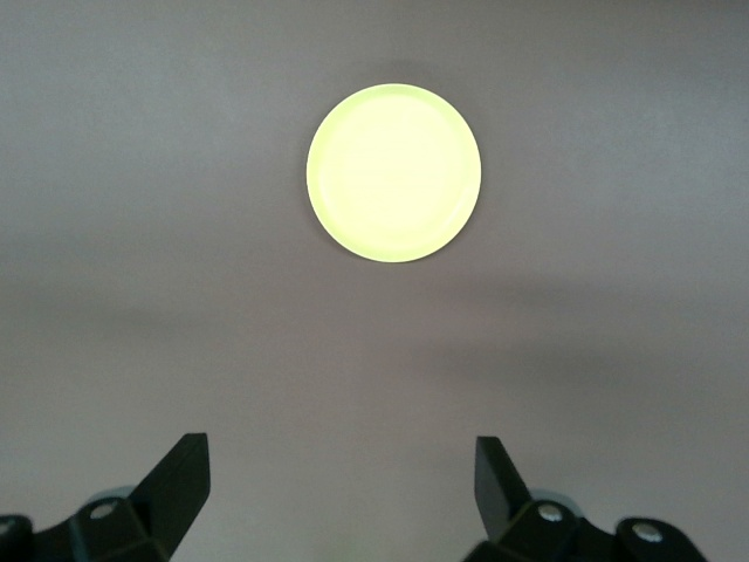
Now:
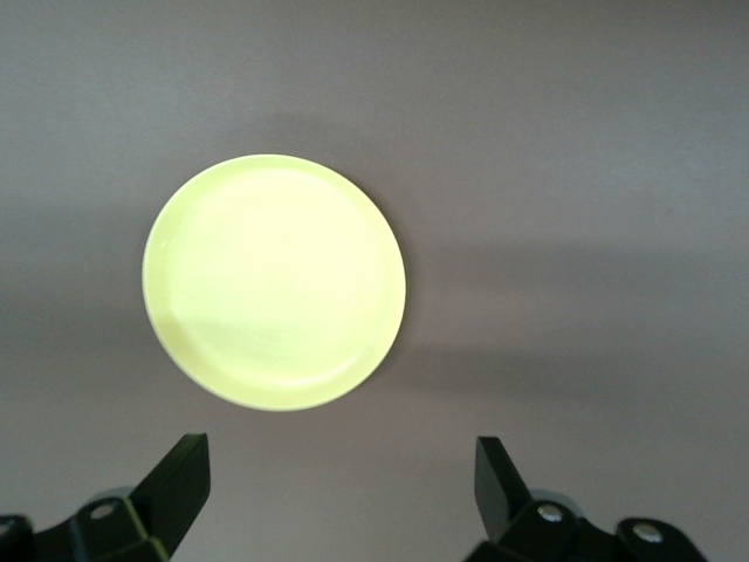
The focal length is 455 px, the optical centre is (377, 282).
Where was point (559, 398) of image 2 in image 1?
[582, 261]
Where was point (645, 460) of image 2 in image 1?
[640, 306]
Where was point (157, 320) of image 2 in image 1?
[314, 201]
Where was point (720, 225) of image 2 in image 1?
[690, 140]
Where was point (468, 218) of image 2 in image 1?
[524, 134]
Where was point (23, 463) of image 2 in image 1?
[208, 308]
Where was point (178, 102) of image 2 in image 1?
[334, 53]
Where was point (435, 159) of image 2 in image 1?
[503, 94]
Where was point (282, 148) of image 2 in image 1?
[402, 85]
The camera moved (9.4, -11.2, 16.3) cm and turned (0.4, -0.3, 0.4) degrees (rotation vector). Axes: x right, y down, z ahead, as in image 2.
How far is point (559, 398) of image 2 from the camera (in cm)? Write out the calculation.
Same point in image 1: (582, 261)
Lens distortion: small
Corrected for the turn = (582, 261) rotated by (-0.4, 0.3, -0.4) degrees = (585, 263)
Disparity in y = 263 - 398 = -135 px
Pixels from centre = 263 - 282 = -19 px
Depth = (focal length · move down - pixels from centre · move ahead) / disparity = (455 · (-11.2) - (-19) · 16.3) / (-135) = (-5096 - (-309.7)) / (-135) = -4786.3 / (-135) = 35.5 cm
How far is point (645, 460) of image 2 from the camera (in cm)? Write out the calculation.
Same point in image 1: (640, 306)
Lens distortion: small
Corrected for the turn = (640, 306) rotated by (-0.4, 0.3, -0.4) degrees = (643, 307)
Disparity in y = 307 - 460 = -153 px
Pixels from centre = 307 - 282 = 25 px
Depth = (focal length · move down - pixels from centre · move ahead) / disparity = (455 · (-11.2) - 25 · 16.3) / (-153) = (-5096 - 407.5) / (-153) = -5503.5 / (-153) = 36.0 cm
